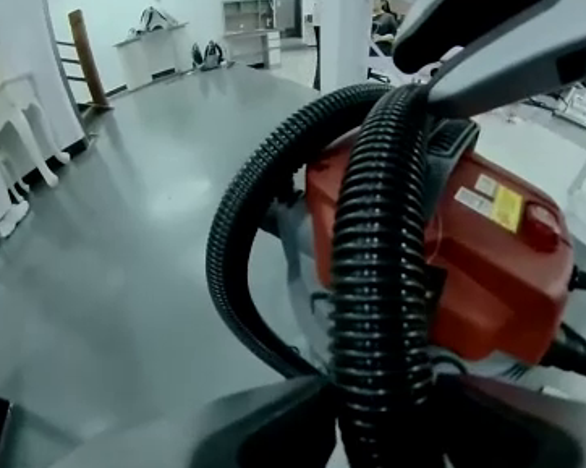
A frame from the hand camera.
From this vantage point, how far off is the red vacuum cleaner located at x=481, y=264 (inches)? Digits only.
5.0

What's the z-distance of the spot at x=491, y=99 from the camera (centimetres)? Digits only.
7.7

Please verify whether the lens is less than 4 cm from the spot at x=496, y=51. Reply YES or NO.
NO.

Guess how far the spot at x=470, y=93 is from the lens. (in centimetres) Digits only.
7.9

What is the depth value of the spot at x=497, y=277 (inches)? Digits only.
4.8

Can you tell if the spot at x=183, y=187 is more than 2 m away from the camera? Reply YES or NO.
NO.

